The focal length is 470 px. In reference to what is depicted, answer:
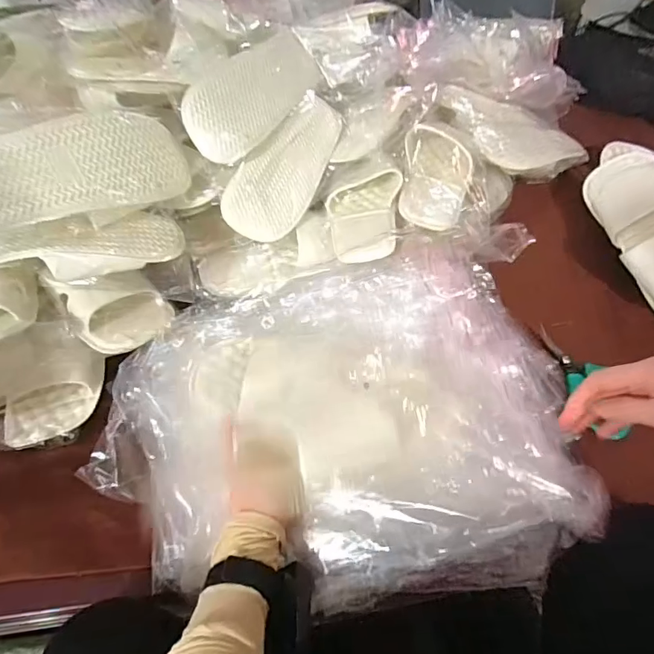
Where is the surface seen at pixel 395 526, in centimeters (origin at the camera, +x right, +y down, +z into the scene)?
(6.6, 19.2, 45.0)

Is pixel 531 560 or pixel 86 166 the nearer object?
pixel 531 560

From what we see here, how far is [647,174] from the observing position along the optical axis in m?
0.657

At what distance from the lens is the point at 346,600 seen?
1.458 ft

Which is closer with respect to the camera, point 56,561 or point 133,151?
point 56,561

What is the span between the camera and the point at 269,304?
60.5cm

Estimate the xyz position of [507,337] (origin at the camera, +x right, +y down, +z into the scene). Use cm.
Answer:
(22.3, 1.3, 57.8)

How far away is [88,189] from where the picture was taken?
518 millimetres

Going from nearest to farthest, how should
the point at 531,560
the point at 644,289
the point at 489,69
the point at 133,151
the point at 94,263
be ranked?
the point at 531,560
the point at 94,263
the point at 133,151
the point at 644,289
the point at 489,69

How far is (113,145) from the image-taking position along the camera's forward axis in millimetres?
542

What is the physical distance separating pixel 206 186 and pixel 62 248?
20.5cm

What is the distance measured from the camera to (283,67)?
2.092 ft

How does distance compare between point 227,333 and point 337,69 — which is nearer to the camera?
point 227,333

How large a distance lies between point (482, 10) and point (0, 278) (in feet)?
5.628

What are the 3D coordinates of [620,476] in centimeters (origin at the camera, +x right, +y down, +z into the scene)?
(32.3, 16.5, 51.4)

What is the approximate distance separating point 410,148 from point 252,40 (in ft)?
0.860

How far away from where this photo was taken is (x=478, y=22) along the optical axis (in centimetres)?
104.7

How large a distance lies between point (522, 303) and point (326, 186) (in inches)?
12.99

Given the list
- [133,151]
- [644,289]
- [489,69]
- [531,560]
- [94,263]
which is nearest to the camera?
[531,560]

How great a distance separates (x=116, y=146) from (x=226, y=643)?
51.5 cm

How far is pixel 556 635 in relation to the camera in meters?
0.456

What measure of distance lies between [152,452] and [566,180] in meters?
0.734

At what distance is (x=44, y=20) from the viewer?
54.5 centimetres
